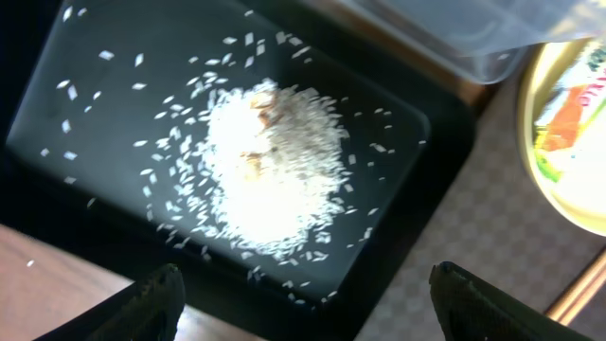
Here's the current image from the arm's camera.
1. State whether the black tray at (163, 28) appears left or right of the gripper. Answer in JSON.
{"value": "left"}
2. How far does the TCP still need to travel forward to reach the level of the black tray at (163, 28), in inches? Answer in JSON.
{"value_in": 5.6}
